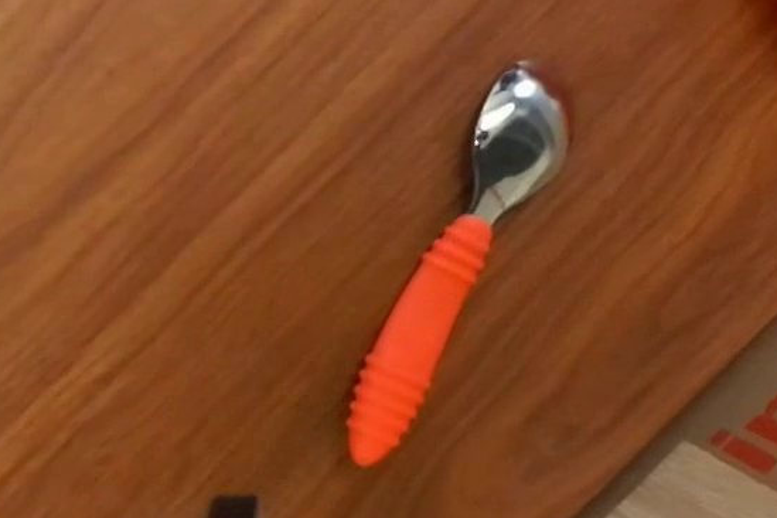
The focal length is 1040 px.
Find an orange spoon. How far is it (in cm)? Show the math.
Position in the image: (520, 128)
Opposite edges: (369, 464), (544, 85)
Size in pixels = sqrt((544 - 369)^2 + (464 - 85)^2) = 417 px
True size: about 12.6 cm
Distance = focal length * true size / size in pixels = 1040 * 12.6 / 417 = 31.4 cm
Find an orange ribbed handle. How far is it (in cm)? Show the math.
Position in the image: (413, 337)
Opposite edges: (356, 463), (468, 215)
Size in pixels = sqrt((468 - 356)^2 + (463 - 215)^2) = 272 px
True size: about 8.4 cm
Distance = focal length * true size / size in pixels = 1040 * 8.4 / 272 = 32.1 cm
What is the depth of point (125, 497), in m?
0.323
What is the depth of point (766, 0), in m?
0.326
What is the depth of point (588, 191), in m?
0.332
